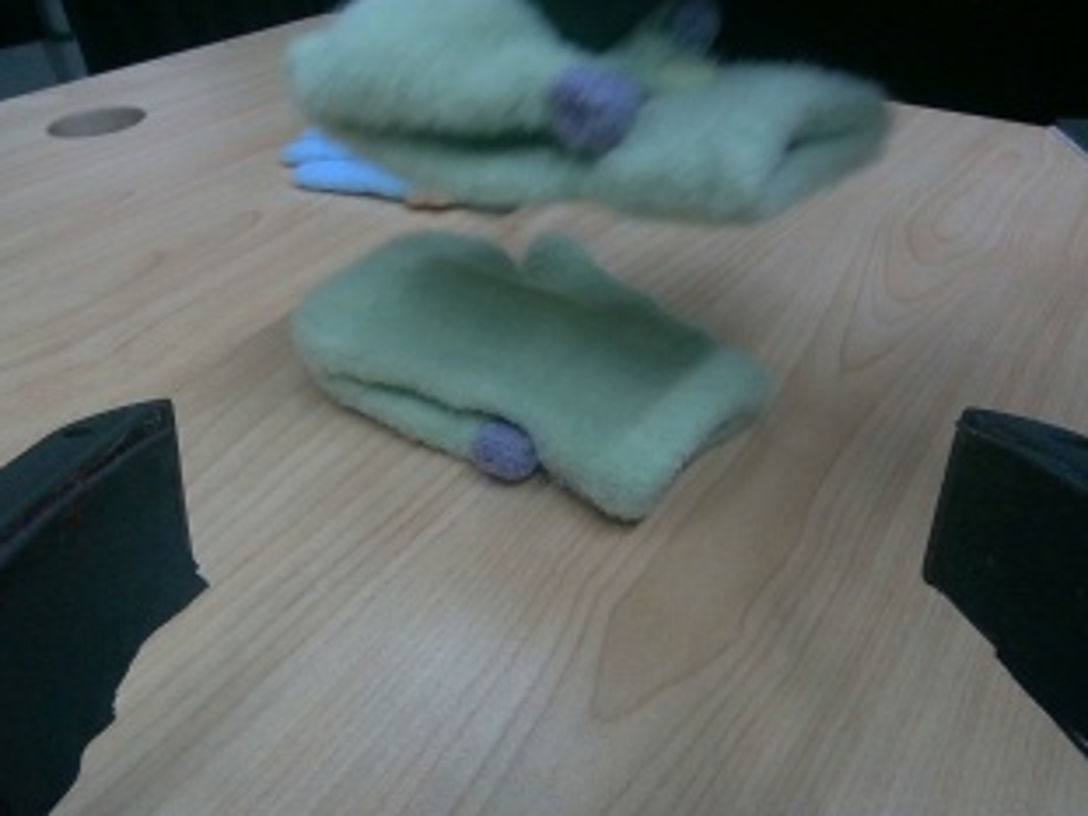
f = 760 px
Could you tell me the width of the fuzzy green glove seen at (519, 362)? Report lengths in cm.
About 10.5cm.
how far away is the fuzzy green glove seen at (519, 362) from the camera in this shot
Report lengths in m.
Maybe 0.183m.
